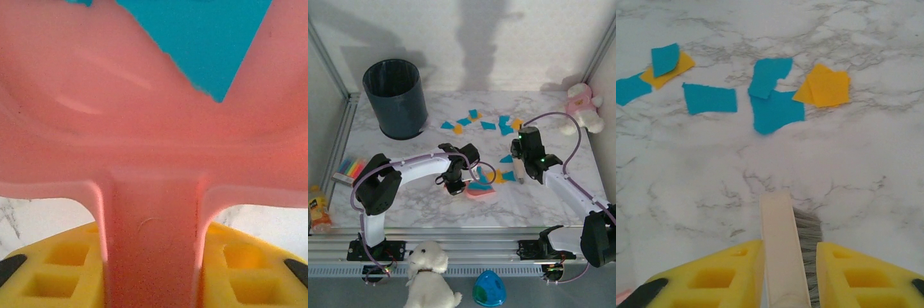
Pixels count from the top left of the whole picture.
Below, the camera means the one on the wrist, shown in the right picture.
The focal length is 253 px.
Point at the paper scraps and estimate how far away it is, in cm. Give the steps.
Pixel: (709, 99)
Edge pixels: (685, 99), (736, 96)
Apparent size = √((736 - 685)² + (99 - 96)²) = 51 px
Physical size ≈ 6.4 cm
Distance from the camera = focal length · physical size / apparent size = 253 · 6.4 / 51 = 31.7 cm
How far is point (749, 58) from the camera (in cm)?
33.9
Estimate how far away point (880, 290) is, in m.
0.06
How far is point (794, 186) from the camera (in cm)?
26.0
